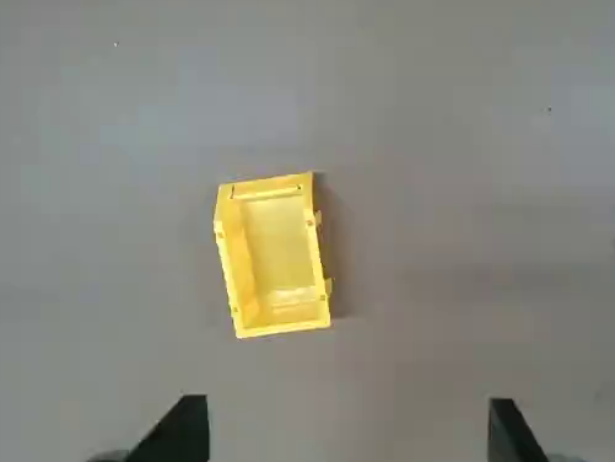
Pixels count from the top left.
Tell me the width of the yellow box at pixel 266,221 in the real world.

0.12 meters.

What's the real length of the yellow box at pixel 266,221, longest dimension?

0.19 meters.

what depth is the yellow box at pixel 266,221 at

0.61 meters.

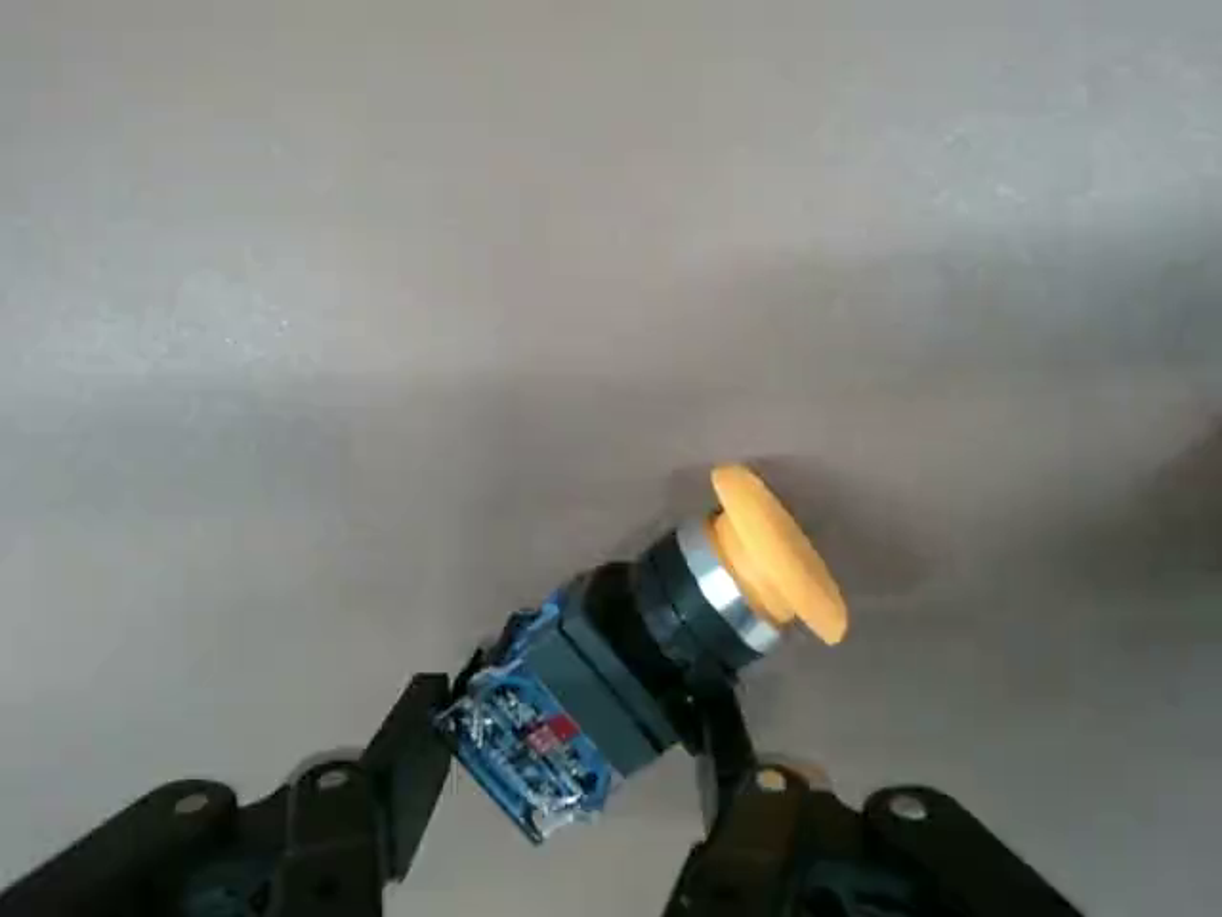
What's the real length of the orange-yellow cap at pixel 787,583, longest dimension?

0.04 meters.

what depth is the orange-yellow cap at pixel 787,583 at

0.13 meters.

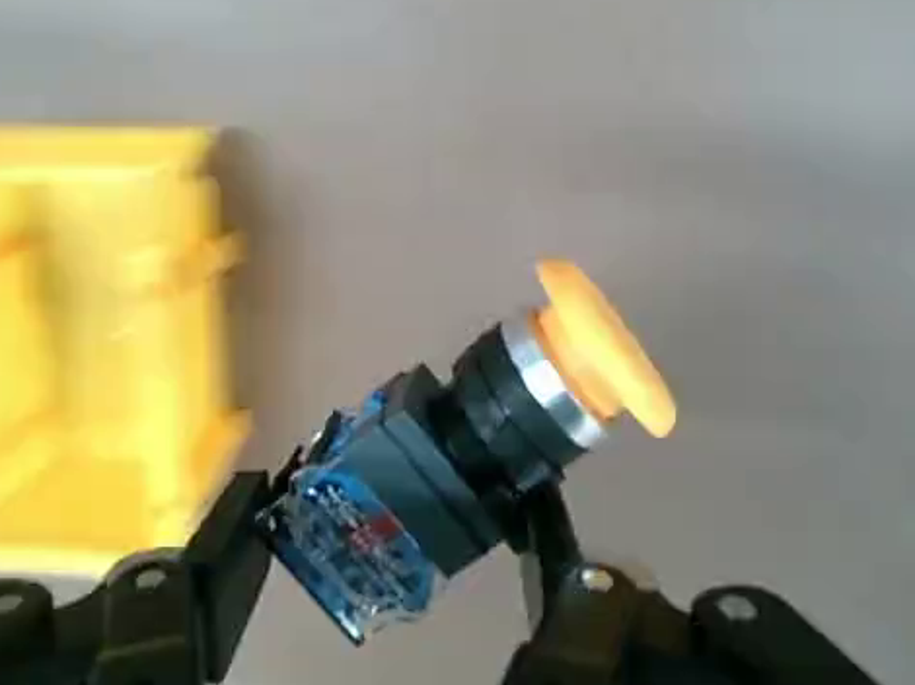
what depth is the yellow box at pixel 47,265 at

0.34 meters.

